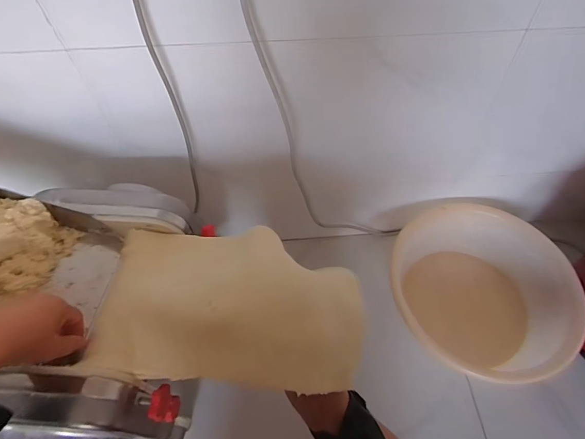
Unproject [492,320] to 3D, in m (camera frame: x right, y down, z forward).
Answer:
(0.395, 0.199, 0.682)

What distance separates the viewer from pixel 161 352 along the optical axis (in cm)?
39.8

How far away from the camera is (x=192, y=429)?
642mm

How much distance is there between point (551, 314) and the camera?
62.8 cm

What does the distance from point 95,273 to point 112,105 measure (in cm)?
24.4

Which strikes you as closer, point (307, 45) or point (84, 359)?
point (84, 359)

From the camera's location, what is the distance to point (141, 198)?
0.511 meters

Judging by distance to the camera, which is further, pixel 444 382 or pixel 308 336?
pixel 444 382

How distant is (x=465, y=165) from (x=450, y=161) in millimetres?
52

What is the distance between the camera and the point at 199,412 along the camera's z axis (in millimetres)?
650

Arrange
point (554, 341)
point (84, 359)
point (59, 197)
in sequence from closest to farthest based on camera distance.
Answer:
point (84, 359), point (59, 197), point (554, 341)

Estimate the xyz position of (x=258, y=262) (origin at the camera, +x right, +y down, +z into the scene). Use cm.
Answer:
(-3.4, 4.6, 38.7)

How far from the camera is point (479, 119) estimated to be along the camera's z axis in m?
0.597

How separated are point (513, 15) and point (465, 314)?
20.71 inches

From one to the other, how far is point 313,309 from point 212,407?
0.423 metres

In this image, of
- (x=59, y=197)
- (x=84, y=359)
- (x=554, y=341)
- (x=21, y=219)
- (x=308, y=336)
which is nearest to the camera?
(x=308, y=336)

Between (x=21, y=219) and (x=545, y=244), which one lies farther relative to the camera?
(x=545, y=244)

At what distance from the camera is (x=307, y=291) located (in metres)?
0.358

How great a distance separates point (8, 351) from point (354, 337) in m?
0.300

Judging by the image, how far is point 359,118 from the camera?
707 mm

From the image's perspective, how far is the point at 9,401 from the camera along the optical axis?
363 mm

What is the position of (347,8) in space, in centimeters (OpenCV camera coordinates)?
(10.3, -39.0, 65.9)

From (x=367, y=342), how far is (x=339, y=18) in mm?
646
